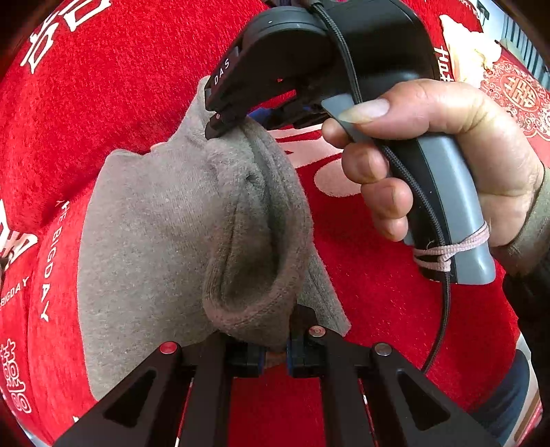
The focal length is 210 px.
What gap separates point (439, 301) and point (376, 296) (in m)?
0.062

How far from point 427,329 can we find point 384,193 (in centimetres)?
12.6

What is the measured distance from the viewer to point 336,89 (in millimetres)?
72

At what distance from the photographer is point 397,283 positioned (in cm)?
14.4

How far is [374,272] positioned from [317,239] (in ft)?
0.174

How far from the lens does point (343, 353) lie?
0.066m

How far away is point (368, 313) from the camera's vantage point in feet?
0.443

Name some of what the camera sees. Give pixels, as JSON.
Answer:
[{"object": "grey garment", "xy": [165, 224]}]

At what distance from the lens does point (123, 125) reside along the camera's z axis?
0.703ft

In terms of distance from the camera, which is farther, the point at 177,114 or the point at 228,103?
the point at 177,114

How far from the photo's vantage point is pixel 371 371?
6.1 cm

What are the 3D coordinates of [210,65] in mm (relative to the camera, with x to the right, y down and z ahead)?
(-89, -225, 204)

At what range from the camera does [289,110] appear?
5.40 inches

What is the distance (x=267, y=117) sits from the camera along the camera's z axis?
15.0 centimetres

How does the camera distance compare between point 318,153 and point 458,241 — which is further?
point 318,153

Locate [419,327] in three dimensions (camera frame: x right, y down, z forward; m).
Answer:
(0.109, 0.071, 0.124)

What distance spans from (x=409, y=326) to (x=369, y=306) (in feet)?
0.126

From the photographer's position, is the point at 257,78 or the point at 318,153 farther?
the point at 318,153
